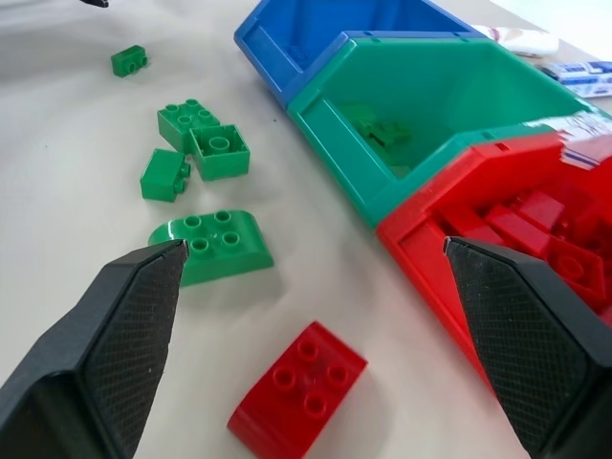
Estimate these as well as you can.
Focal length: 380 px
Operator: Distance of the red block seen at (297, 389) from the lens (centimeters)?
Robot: 14.9 cm
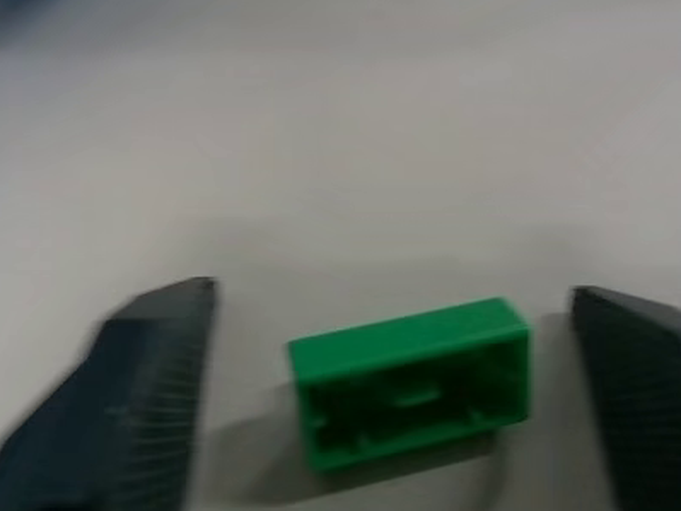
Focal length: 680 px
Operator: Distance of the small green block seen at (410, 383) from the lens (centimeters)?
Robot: 9.0 cm
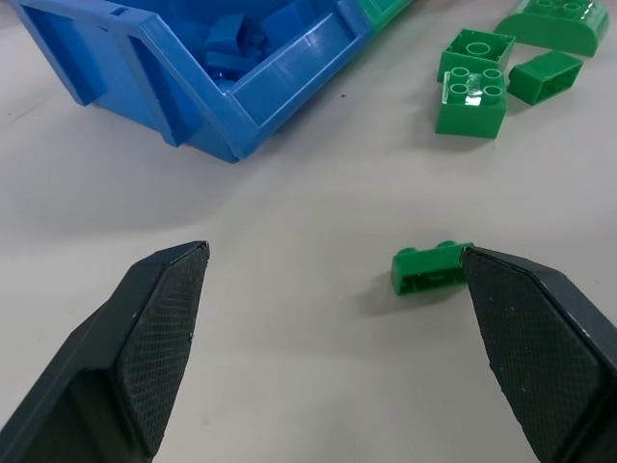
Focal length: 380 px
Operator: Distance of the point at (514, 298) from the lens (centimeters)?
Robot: 7.9 cm
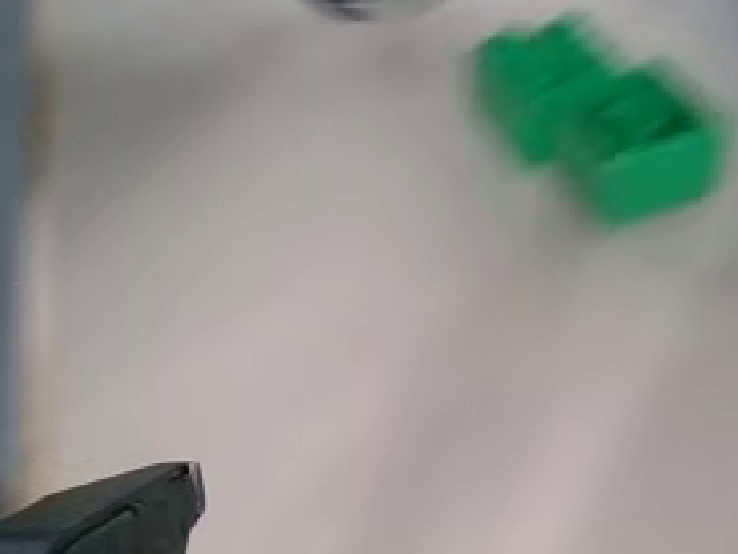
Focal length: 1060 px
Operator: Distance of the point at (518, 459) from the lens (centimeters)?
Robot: 20.2 cm
